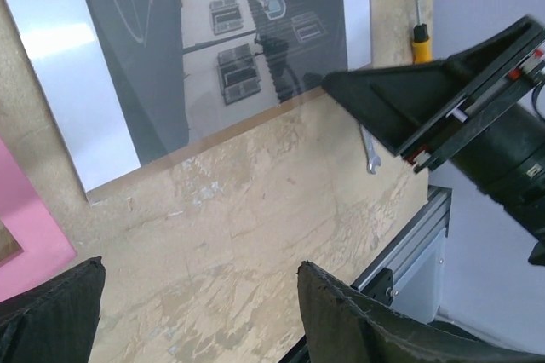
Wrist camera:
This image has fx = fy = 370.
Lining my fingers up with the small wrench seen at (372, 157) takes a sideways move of 17.9 cm to the right.
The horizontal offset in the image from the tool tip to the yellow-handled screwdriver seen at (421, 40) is 23.0 cm to the right.
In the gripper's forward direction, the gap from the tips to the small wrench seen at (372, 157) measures 23.4 cm.
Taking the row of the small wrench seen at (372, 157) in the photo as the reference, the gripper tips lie below it.
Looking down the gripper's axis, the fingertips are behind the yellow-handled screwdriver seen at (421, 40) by 32.1 cm.
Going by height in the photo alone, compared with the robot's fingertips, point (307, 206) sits higher.
